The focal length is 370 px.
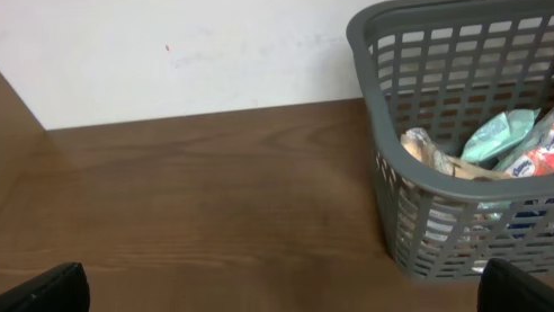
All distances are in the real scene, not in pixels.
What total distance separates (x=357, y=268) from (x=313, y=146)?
246mm

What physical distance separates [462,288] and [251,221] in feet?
1.028

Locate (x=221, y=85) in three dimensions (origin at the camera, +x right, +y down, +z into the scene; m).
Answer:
(-0.112, -0.142, 0.729)

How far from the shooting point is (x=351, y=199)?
0.604 metres

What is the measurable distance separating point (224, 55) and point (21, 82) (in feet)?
1.377

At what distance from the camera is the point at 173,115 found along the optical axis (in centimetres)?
78.6

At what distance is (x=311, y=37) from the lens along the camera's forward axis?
2.158 feet

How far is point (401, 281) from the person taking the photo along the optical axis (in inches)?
20.00

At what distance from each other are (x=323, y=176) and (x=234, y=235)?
18.5 cm

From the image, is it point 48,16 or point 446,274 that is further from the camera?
point 48,16

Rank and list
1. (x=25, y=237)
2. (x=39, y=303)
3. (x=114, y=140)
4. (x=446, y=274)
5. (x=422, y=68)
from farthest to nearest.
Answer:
(x=114, y=140) → (x=25, y=237) → (x=422, y=68) → (x=446, y=274) → (x=39, y=303)

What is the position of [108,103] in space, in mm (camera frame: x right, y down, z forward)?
(-357, -112, 756)

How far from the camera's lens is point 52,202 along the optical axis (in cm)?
66.9

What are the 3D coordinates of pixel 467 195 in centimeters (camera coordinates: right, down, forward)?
(13.9, 2.9, 27.1)

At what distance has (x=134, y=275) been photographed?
1.816ft

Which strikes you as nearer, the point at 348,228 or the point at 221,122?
the point at 348,228

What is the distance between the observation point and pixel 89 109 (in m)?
0.768

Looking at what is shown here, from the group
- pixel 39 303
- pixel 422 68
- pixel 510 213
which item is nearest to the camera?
pixel 39 303

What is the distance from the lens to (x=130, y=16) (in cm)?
61.5

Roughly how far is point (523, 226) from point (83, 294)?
1.327 feet

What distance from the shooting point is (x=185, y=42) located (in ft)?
2.149

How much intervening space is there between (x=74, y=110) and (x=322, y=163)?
542mm
